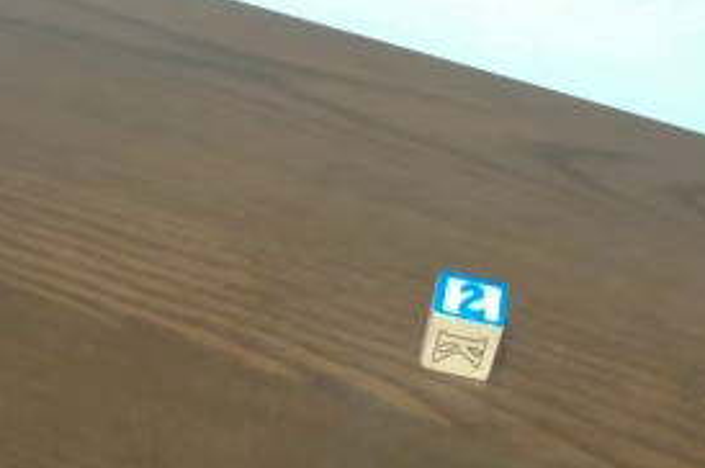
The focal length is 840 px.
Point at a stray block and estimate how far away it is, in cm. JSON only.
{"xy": [469, 299], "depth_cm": 33.6}
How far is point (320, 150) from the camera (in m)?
0.465
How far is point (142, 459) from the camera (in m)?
0.285
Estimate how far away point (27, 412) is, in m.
0.290
